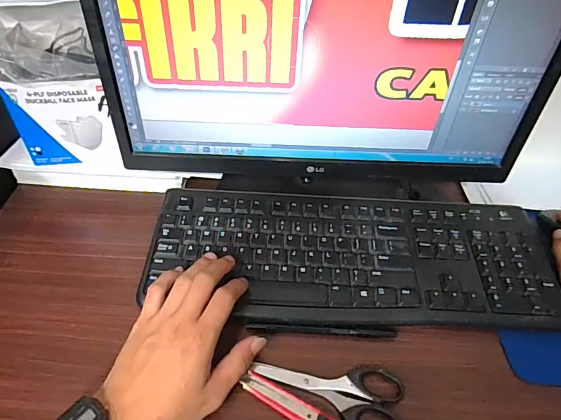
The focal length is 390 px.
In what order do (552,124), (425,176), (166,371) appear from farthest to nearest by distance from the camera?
1. (552,124)
2. (425,176)
3. (166,371)

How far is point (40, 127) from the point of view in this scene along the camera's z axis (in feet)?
1.448

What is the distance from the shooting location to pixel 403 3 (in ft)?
1.042

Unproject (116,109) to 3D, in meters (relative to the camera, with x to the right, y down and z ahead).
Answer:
(-0.171, -0.105, 0.395)

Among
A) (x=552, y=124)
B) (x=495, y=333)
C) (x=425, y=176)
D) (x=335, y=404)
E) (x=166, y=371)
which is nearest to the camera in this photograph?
(x=166, y=371)

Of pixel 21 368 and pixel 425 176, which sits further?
pixel 425 176

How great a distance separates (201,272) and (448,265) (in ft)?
0.872

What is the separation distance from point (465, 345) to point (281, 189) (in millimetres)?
278

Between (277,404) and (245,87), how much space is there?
0.289m

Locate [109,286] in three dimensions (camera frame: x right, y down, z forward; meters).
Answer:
(-0.200, 0.087, 0.468)

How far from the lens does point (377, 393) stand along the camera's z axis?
1.234 ft

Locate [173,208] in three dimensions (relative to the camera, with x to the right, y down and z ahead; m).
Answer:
(-0.130, -0.003, 0.474)

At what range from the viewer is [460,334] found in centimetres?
40.4

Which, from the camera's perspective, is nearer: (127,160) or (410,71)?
(410,71)

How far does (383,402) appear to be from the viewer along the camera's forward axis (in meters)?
0.373

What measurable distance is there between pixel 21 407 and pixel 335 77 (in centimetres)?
41.1

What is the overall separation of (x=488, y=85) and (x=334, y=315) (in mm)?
271

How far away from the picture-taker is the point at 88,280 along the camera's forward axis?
46.6cm

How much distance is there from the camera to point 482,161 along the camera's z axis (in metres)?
0.439

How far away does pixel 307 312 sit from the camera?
16.33 inches

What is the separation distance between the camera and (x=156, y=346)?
1.123 ft

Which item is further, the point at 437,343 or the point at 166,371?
the point at 437,343

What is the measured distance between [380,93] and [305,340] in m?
0.254
